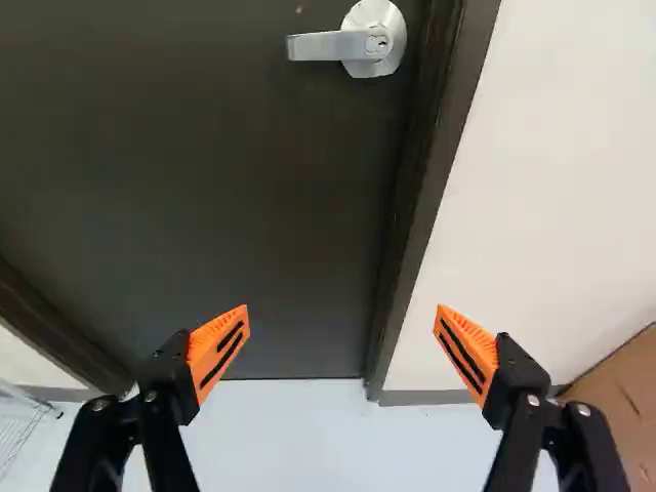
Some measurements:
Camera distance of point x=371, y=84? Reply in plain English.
Estimated at 33.7 centimeters.
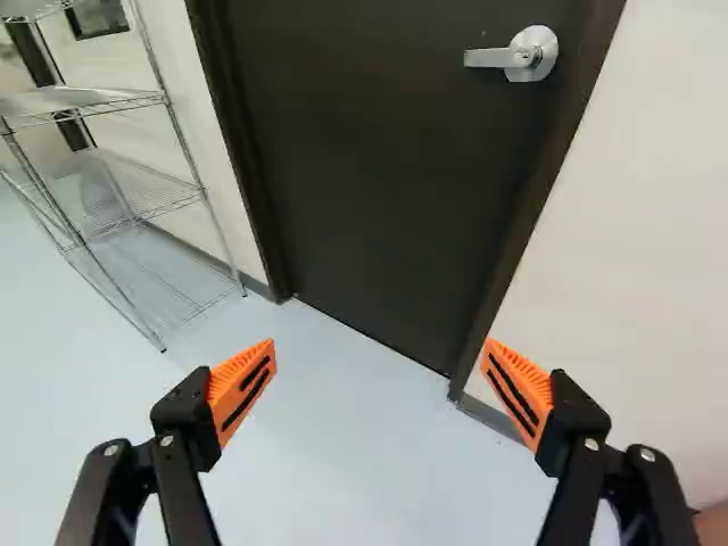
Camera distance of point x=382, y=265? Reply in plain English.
Estimated at 90.6 centimeters.
